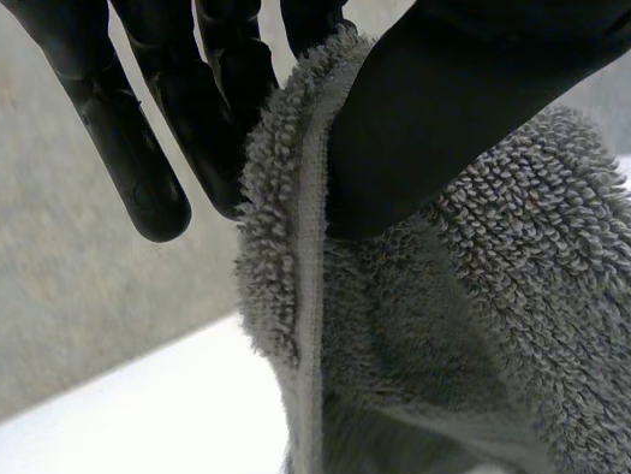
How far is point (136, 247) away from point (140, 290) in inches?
2.46

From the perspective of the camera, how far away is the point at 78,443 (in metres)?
0.51

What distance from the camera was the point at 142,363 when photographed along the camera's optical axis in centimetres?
64.8

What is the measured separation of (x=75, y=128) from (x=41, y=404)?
0.37 meters

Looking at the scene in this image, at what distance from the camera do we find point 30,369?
0.61 m

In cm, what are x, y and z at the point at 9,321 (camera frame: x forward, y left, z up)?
(59.6, 39.9, -11.1)

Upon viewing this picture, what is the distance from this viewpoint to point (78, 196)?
610 mm

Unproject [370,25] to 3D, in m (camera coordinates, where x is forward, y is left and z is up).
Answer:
(0.755, -0.089, 0.341)

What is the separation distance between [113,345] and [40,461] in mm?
182

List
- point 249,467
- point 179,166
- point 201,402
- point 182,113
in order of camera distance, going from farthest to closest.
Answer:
point 179,166 > point 201,402 > point 249,467 > point 182,113

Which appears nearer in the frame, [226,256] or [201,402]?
[201,402]

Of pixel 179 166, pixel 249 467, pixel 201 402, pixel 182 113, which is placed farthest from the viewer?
pixel 179 166

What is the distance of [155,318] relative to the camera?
676mm

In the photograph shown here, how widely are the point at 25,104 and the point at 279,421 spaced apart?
0.49m

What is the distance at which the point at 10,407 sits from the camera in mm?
611

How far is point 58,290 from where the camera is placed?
61.6 centimetres

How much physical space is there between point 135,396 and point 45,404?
15.2cm

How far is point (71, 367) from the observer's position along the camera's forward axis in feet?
2.09

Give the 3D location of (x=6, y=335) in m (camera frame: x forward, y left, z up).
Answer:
(0.597, 0.403, -0.128)

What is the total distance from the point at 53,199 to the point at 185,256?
0.625 ft

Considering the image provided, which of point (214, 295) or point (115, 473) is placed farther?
point (214, 295)

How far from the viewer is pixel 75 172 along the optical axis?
23.74 inches

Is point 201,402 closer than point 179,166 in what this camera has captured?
Yes
